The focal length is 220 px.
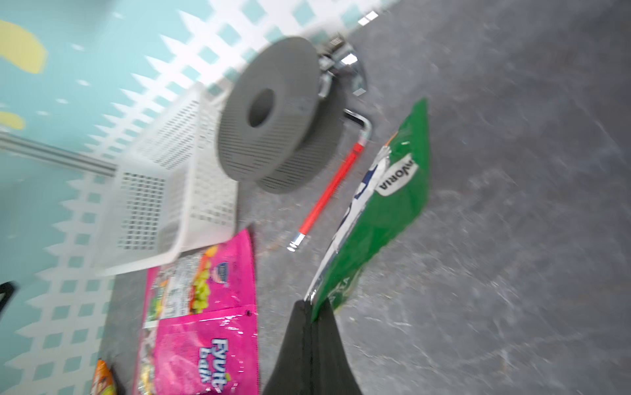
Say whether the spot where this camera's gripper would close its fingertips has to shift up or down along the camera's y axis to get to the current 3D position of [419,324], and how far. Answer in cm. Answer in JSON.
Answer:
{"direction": "down", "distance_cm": 6.0}

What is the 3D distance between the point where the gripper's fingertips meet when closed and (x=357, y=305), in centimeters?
15.9

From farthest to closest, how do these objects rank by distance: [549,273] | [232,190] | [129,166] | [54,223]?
[54,223]
[129,166]
[232,190]
[549,273]

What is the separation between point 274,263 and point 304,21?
0.368 metres

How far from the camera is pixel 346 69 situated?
0.323 meters

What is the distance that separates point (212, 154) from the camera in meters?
0.346

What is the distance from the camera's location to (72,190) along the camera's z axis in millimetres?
668

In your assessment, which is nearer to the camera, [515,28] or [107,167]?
[515,28]

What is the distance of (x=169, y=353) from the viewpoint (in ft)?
1.079

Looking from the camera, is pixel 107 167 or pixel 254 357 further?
pixel 107 167

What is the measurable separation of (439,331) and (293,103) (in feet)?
0.858

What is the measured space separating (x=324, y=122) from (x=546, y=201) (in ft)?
0.799

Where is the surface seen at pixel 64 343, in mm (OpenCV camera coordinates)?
(-652, 375, 584)

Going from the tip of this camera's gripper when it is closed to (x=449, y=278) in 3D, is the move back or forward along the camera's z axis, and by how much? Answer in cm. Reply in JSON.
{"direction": "forward", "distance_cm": 9.9}

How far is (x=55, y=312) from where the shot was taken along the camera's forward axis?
58.4 centimetres

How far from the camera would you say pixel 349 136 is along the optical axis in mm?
294

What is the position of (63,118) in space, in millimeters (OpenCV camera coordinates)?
(-599, -164, 533)

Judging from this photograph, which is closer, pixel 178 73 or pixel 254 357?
pixel 254 357

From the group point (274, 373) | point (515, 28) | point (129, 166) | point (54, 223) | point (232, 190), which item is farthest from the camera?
point (54, 223)

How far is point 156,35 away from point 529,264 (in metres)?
0.566

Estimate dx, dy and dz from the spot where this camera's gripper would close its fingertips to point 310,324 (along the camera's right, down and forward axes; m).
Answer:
(-0.001, -0.006, -0.016)

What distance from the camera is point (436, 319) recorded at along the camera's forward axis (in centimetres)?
19.2

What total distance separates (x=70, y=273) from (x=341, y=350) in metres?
0.901

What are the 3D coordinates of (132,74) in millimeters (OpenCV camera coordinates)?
(-356, -218, 441)

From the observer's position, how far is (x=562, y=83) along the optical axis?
0.182 meters

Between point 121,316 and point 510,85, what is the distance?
2.810ft

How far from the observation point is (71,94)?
0.476 m
